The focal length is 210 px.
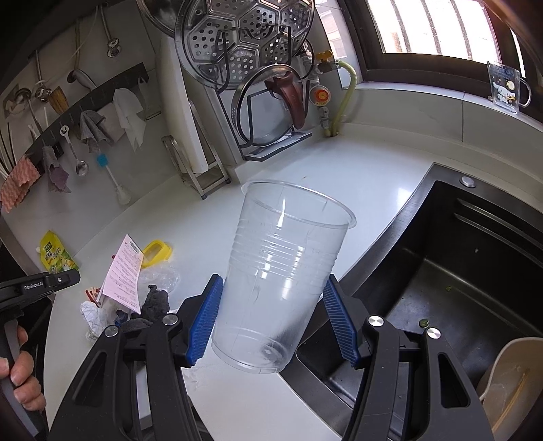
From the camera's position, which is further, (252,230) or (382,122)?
(382,122)

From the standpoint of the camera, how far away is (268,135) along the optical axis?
43.2cm

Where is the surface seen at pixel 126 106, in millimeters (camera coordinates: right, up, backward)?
(-378, 323, -367)

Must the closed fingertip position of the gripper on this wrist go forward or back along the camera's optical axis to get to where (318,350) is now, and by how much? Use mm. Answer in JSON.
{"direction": "forward", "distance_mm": 48}

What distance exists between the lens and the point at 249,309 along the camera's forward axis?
0.302 ft

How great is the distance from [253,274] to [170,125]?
47.6 cm

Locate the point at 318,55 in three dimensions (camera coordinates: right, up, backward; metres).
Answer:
(0.112, 0.425, -0.362)

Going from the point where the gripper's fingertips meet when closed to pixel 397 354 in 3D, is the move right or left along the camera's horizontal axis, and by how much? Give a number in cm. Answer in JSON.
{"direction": "right", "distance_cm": 4.2}

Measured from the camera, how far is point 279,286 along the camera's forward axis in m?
0.090

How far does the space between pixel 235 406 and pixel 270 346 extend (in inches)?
4.54

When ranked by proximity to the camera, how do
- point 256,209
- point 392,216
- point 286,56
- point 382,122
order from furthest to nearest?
1. point 382,122
2. point 286,56
3. point 392,216
4. point 256,209

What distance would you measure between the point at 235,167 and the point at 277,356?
0.414 m

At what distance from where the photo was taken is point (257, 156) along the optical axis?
41.1 centimetres

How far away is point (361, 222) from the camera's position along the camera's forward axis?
10.30 inches

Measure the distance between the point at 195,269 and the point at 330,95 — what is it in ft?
1.613

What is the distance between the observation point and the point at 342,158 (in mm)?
412

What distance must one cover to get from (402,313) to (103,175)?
83.6cm

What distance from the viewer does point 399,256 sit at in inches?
9.62

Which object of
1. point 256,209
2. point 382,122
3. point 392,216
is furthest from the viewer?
point 382,122

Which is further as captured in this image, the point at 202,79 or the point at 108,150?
the point at 108,150

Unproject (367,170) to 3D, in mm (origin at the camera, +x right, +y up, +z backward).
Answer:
(180, 116, -355)

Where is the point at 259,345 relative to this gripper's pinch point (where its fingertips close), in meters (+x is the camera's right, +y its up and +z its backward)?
(-0.008, -0.020, 0.038)

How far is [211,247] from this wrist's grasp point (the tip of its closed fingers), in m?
0.215

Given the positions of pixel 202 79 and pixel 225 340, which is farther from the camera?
pixel 202 79

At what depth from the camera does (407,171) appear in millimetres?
314

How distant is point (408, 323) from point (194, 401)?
0.367 m

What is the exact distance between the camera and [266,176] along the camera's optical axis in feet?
1.476
